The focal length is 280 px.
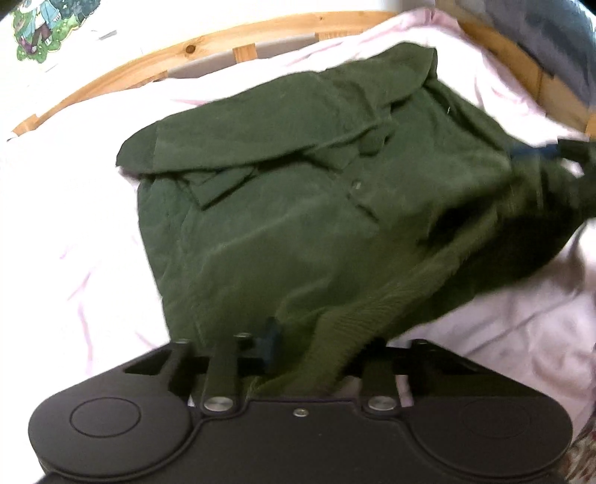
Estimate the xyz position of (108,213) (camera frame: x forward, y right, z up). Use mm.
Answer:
(273, -230, 50)

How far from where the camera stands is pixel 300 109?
1.107ft

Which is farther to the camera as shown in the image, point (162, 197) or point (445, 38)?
point (445, 38)

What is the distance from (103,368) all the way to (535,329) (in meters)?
0.364

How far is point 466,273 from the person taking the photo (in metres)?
0.193

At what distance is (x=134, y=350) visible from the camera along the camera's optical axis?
20.0 cm

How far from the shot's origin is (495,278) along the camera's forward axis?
7.52 inches

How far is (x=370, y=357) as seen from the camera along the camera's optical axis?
0.274 ft

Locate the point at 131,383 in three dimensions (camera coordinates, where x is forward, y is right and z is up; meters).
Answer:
(0.061, -0.047, -0.035)

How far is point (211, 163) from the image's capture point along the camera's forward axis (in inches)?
11.89

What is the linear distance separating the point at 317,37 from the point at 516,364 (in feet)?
2.178

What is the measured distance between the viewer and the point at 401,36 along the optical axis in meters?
0.445

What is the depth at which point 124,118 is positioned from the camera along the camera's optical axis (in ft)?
1.154

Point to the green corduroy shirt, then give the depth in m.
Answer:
(298, 230), 0.253 m

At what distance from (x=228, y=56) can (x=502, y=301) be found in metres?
0.611

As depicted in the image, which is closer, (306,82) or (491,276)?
(491,276)

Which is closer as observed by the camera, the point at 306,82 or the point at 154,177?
the point at 154,177

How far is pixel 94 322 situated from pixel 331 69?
0.469 meters
